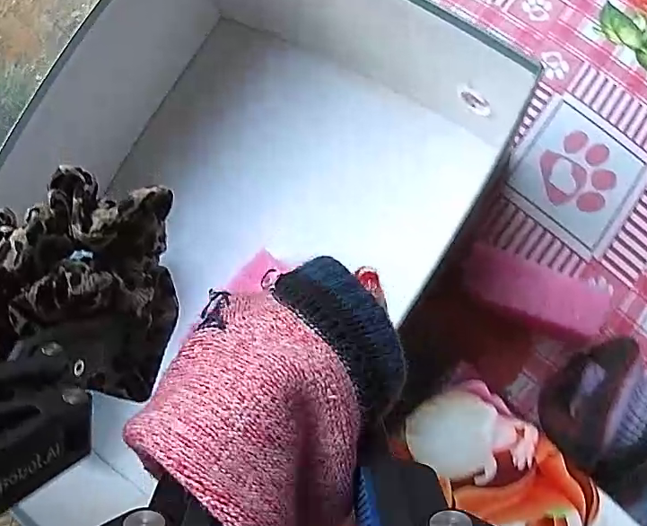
[request] From the camera's viewpoint, is the spot at (x=342, y=34) closer in than the scrunchie?
[reply] No.
[request] Has the navy cuff got more than 20 cm of space between it and the camera?
[reply] No.
[request] Point to a pink sponge, then give the depth in centimetres.
[reply] (x=536, y=282), 23 cm
